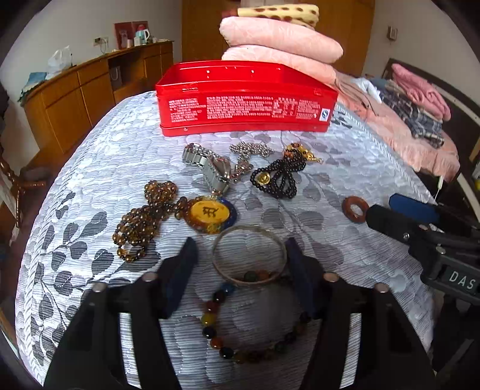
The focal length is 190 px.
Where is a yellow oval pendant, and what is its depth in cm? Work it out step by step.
Location: (207, 211)
Opposite edges: (190, 211), (229, 211)
Size in pixels = 229 - 190 = 39 px
True size ≈ 2.9 cm
Depth = focal length × true size / size in pixels = 190 × 2.9 / 39 = 14.1 cm
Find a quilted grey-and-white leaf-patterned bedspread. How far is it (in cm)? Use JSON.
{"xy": [102, 195], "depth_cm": 14.2}
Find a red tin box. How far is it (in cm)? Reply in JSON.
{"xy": [202, 96], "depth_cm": 18.1}
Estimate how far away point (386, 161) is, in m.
0.221
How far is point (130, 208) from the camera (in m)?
0.136
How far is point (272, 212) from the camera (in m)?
0.145
